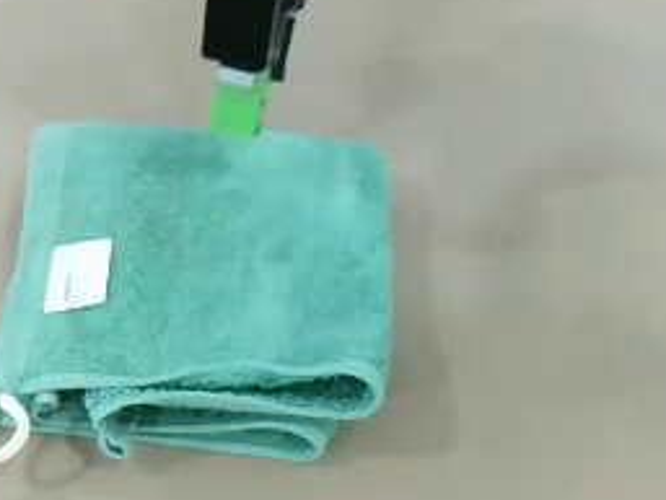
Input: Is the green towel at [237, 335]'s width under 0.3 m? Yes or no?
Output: yes
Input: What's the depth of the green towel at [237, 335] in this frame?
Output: 0.398 m.
